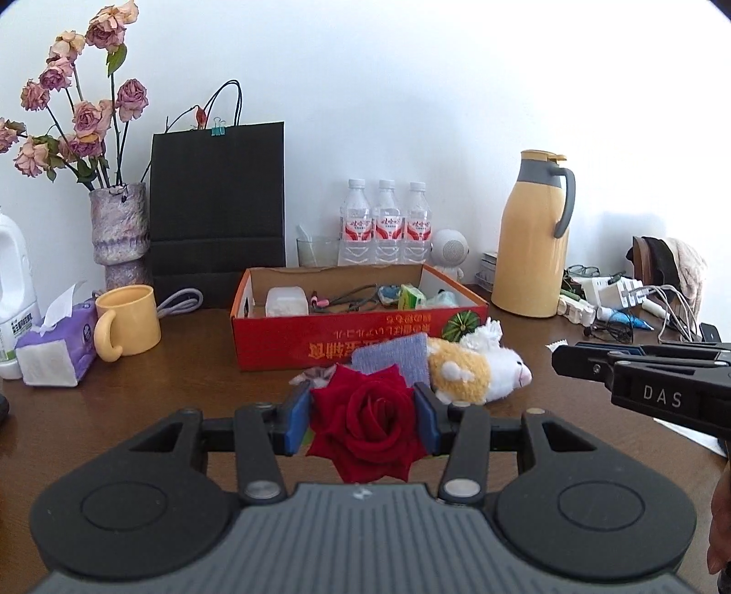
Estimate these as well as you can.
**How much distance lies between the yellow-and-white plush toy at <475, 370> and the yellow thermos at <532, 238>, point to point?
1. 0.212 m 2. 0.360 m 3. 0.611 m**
2

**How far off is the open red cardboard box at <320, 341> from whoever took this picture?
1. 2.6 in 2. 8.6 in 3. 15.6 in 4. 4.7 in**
3

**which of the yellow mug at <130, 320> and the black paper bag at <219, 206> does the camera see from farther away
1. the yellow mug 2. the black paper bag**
2

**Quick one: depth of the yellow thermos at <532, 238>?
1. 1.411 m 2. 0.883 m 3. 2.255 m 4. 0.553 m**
4

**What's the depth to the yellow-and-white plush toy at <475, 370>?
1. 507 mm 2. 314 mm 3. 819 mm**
2

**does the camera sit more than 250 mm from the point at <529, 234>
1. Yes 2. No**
1

